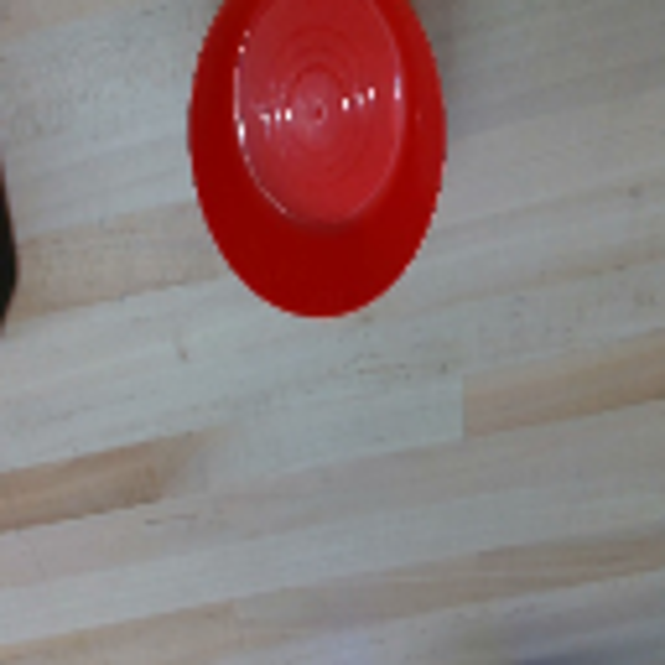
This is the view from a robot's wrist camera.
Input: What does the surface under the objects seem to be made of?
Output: Light wood planks
Input: depth from camera for point (537, 397)
Output: 381 millimetres.
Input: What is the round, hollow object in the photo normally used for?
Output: It is normally used for holding food.
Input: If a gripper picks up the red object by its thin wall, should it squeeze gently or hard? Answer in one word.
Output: Gently
